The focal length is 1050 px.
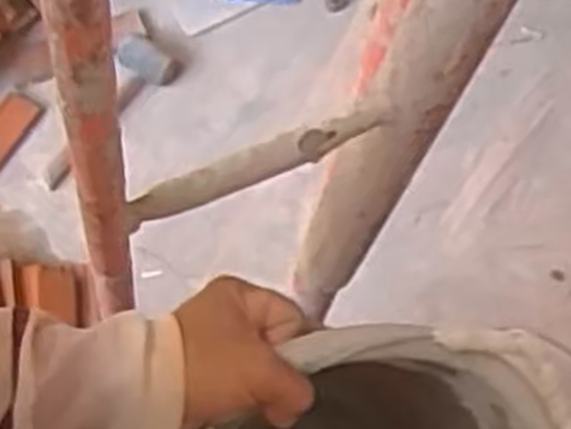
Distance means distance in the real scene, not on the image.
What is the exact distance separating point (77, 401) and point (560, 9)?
1.54m

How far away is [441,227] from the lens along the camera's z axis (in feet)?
5.34

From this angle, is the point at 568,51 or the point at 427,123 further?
the point at 568,51

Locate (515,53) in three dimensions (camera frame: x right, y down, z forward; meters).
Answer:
(0.375, -0.265, 1.803)

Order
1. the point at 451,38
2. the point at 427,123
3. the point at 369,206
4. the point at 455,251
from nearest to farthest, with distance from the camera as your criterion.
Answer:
the point at 451,38 → the point at 427,123 → the point at 369,206 → the point at 455,251

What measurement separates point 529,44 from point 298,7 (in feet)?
1.26

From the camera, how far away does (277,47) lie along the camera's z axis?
5.746ft

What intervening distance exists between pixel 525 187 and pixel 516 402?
114.9cm

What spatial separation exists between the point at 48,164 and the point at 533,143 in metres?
0.78

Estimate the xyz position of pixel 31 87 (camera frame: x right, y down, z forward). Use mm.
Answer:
(-415, -209, 1705)

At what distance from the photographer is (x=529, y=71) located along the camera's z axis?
1800 millimetres

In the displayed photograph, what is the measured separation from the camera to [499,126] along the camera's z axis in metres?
1.75

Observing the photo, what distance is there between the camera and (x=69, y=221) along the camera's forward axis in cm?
164.6

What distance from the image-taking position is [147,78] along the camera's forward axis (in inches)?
66.53

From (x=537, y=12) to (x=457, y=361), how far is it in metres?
1.38

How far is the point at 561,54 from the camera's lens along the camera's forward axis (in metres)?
1.82

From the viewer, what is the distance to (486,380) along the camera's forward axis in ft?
1.93

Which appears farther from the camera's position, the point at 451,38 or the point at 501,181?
the point at 501,181

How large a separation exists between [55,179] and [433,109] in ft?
3.91

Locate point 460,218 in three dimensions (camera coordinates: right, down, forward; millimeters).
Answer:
(263, 7, 1641)

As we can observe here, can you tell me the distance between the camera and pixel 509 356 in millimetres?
570

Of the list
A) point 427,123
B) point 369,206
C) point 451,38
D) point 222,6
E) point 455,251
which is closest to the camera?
point 451,38

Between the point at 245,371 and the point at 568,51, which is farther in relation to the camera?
the point at 568,51
